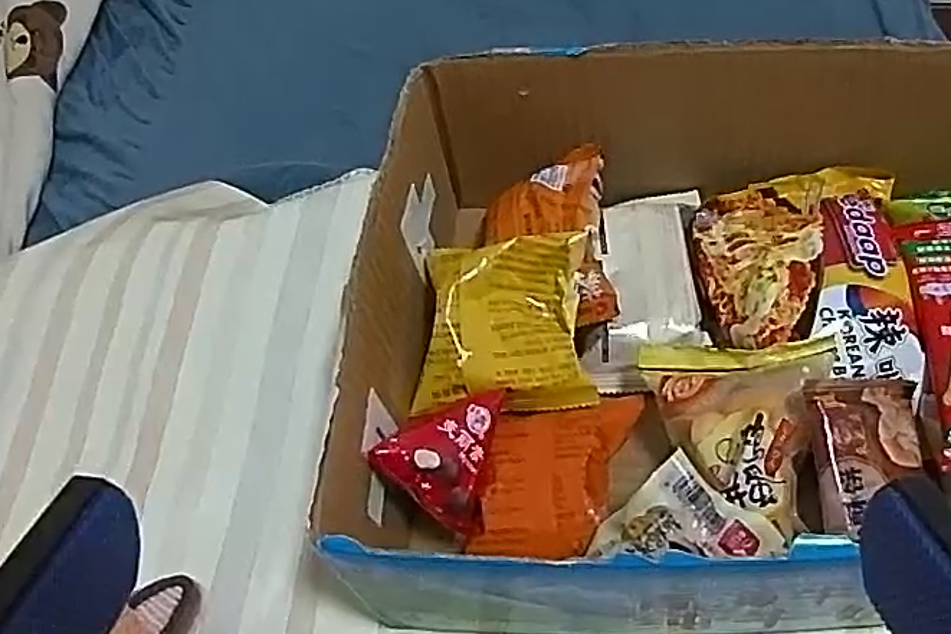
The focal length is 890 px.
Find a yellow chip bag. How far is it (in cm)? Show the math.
Position in the image: (501, 301)
Edge pixels: (494, 244), (503, 389)
Apparent size = √((503 − 494)² + (389 − 244)²) = 145 px
Actual size ≈ 6.5 cm
Depth = focal length × actual size ÷ apparent size = 890 × 6.5 ÷ 145 = 39.9 cm
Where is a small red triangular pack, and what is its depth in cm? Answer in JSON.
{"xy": [436, 456], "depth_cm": 34.4}
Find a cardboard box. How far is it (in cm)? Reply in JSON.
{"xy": [708, 120], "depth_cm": 43.8}
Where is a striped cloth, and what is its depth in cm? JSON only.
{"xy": [157, 347], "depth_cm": 45.3}
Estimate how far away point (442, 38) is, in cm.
109.3
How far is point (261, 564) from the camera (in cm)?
37.7
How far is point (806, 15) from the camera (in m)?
1.038
